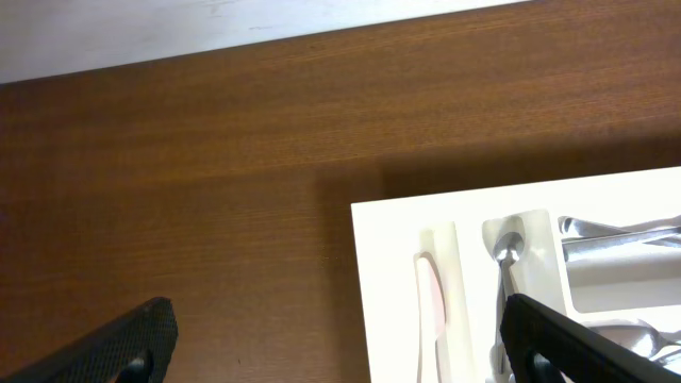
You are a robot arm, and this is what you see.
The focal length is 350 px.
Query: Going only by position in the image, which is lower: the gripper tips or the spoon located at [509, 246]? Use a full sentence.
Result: The gripper tips are lower in the image.
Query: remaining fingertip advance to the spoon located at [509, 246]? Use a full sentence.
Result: The gripper's remaining advance to be level with the spoon located at [509, 246] is 21.5 cm.
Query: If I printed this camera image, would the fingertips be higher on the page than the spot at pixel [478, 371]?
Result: Yep.
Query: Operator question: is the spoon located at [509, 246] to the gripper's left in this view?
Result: nope
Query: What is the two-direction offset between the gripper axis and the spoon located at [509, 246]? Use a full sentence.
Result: In the gripper's frame, pointing the fingers straight at the spoon located at [509, 246] calls for a shift of 16.7 cm right and 12.8 cm down.
